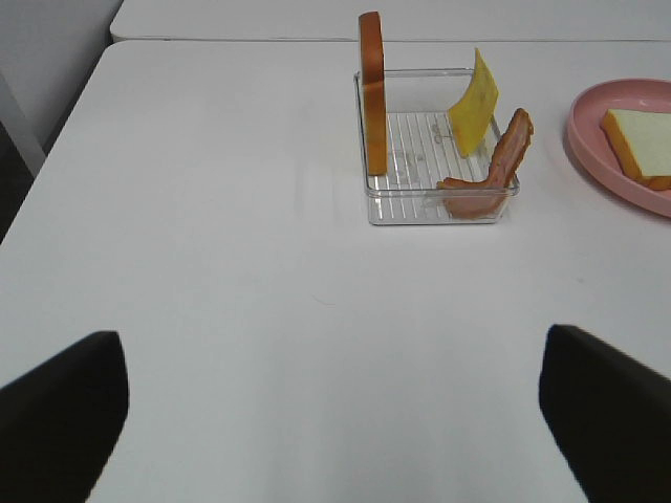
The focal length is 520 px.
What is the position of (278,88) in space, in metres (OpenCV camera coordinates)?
(-0.066, -0.167, 0.620)

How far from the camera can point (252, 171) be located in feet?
1.718

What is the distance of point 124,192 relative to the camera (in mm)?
500

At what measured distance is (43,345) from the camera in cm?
39.1

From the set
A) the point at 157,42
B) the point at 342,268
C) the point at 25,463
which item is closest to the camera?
the point at 25,463

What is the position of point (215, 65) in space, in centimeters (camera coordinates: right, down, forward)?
(-14.7, -20.4, 65.0)

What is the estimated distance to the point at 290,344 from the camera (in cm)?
39.5

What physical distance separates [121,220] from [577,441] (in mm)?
445

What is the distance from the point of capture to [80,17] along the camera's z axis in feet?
2.118

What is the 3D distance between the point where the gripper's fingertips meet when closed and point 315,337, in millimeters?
284

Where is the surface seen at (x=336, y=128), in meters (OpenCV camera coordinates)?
(0.003, -0.111, 0.572)

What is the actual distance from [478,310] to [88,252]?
33.4cm

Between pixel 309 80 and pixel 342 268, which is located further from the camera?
pixel 309 80

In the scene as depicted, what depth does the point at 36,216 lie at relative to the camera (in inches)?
18.81

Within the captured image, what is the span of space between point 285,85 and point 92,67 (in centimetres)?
26.3

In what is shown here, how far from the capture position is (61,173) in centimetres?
51.5

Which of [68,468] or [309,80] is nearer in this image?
[68,468]

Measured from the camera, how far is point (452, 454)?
0.343 metres

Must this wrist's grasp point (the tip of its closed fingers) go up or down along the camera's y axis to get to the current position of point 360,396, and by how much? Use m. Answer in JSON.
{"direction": "down", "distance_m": 0.088}

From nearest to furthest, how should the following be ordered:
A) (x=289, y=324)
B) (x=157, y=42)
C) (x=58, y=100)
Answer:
(x=289, y=324) → (x=58, y=100) → (x=157, y=42)

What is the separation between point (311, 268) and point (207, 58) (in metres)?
0.361

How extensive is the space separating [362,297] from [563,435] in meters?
0.314

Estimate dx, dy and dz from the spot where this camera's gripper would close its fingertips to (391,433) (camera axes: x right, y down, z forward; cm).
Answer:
(3.9, 10.6, 23.0)

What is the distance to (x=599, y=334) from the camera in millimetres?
405

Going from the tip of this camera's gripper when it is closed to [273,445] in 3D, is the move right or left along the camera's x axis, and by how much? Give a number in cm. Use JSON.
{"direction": "left", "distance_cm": 4.0}

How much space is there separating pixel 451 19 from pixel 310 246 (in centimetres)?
45.7

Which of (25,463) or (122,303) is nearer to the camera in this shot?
(25,463)
